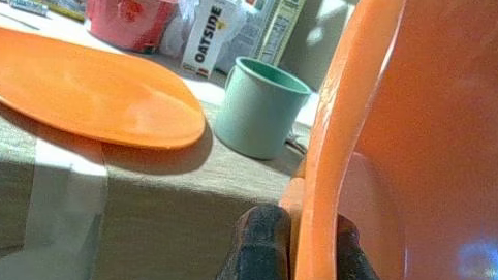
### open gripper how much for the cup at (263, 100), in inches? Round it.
It measures about 3 in.

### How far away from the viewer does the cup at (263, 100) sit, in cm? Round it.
Around 41 cm.

